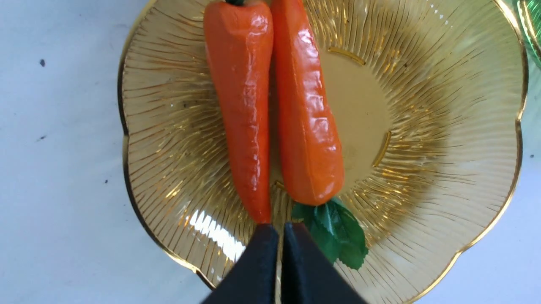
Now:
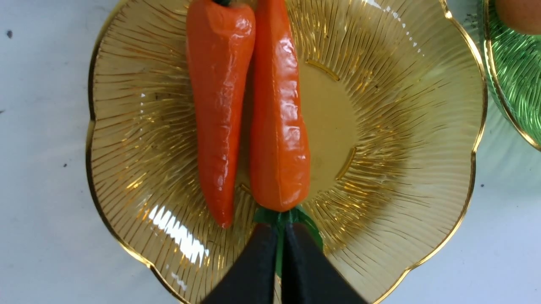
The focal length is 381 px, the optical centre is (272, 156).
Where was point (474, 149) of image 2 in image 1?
[518, 119]
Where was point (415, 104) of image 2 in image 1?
[449, 79]
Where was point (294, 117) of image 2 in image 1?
[320, 108]
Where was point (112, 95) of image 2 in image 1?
[142, 108]
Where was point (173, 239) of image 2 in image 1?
[215, 242]
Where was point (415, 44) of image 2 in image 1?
[441, 16]
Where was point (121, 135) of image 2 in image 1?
[155, 146]
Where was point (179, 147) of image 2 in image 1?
[212, 152]
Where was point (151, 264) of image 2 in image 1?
[197, 269]
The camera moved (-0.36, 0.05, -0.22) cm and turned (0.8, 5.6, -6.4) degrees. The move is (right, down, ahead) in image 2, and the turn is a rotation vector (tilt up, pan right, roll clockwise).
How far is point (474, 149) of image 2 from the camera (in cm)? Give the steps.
In image 1: (518, 119)
Lens distortion: small
Corrected for the turn = (518, 119) rotated by (-0.8, -5.6, 6.4) degrees = (470, 150)
Shift in x = 470 - 474 = -4 px, too small to triangulate
Depth by eye ≈ 25.3 cm
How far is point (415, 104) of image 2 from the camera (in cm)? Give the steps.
In image 1: (449, 79)
Lens distortion: small
Corrected for the turn = (449, 79) rotated by (-0.8, -5.6, 6.4) degrees = (412, 105)
Shift in x = 412 - 415 = -3 px, too small to triangulate
Depth by eye ≈ 26.8 cm
